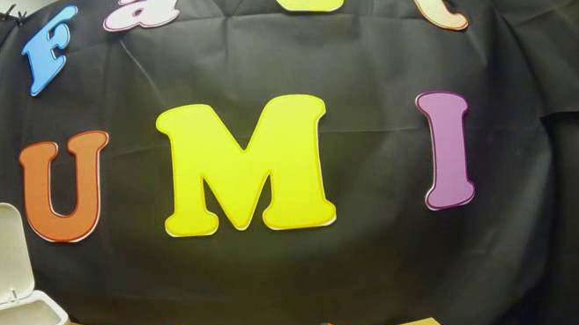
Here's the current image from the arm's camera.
Quick one: the spot at column 48, row 321 nearer the lens than the spot at column 144, row 106?
yes
Estimate the distance from the camera to the spot at column 276, row 273. (Unit: centimetres)
approx. 54.6 cm
Say the depth of the spot at column 78, row 82. (Unit: centimetres)
approx. 59.3 cm
distance camera the spot at column 167, row 54
(Unit: centimetres)
approx. 61.0 cm
Please report the distance between the lens and the spot at column 154, row 142. (Unit: centimetres)
approx. 56.5 cm
how far is the spot at column 167, row 54 from the spot at column 154, row 142 in real life
(Unit: centimetres)
approx. 26.2 cm
